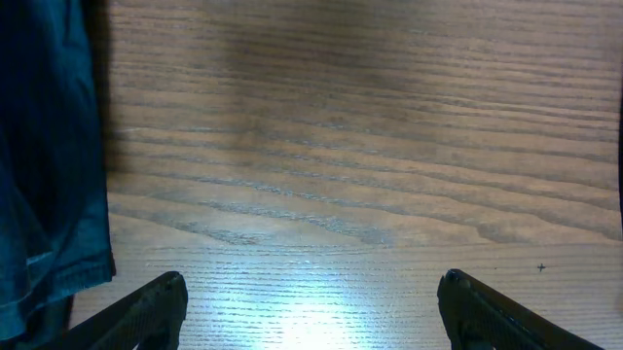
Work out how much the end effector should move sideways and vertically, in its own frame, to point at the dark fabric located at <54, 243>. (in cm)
Left: 13.3 centimetres and down: 3.1 centimetres.
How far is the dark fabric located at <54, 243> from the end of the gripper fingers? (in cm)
14.9 centimetres.
